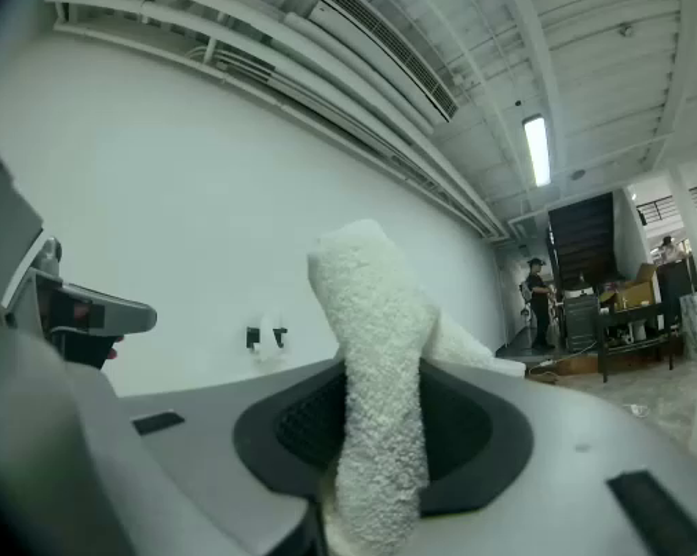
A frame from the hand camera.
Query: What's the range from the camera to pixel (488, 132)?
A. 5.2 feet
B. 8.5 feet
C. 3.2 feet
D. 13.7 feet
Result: A
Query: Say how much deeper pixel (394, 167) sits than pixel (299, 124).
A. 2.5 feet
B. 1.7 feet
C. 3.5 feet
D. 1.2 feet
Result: B
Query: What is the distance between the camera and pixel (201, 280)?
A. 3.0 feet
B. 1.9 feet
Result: A
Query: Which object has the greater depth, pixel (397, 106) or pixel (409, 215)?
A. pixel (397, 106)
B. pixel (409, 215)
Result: B
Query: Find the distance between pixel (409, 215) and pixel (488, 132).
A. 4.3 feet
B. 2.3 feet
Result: A
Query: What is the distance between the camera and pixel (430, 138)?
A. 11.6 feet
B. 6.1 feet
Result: B
